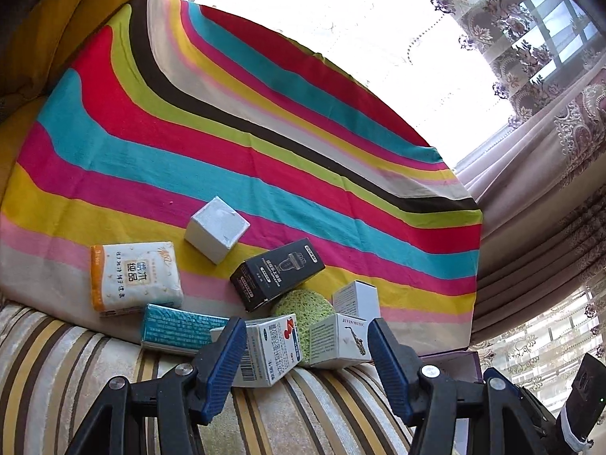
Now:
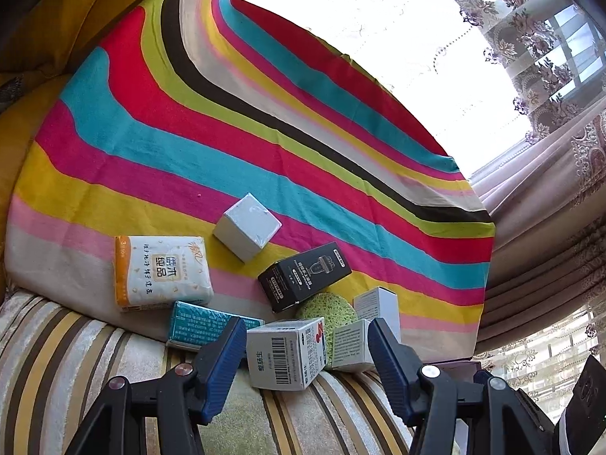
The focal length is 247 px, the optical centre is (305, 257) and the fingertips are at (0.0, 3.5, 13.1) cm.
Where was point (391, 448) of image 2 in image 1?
[372, 446]
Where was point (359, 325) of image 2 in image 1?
[332, 319]
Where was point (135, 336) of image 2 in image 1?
[112, 340]
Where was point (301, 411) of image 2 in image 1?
[272, 408]
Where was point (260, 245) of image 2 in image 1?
[228, 245]
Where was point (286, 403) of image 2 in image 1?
[257, 400]
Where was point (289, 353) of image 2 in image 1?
[252, 349]
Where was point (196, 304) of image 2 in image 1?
[167, 306]
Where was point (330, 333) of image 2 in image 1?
[307, 330]
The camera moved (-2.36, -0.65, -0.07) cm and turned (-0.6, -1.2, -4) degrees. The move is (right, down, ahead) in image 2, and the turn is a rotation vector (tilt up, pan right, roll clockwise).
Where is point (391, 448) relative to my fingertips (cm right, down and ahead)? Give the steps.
Same point in image 1: (372, 446)
Lens distortion: too large to triangulate
Depth: about 13.8 cm
Right of the camera: about 6.6 cm
Down from the camera: about 14.6 cm
Offset = (right, down, depth) - fingertips = (6.6, 14.6, 13.8) - (0.0, 3.5, 13.1) = (6.6, 11.1, 0.7) cm
Between the fingers? no
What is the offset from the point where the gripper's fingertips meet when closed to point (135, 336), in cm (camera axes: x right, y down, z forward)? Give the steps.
Same point in image 1: (112, 340)
Lens distortion: too large to triangulate
Depth: about 14.1 cm
Right of the camera: about -12.4 cm
Down from the camera: about 5.8 cm
Offset = (right, down, depth) - fingertips = (-12.4, 5.8, 14.1) - (0.0, 3.5, 13.1) = (-12.4, 2.3, 1.0) cm
Between the fingers? no
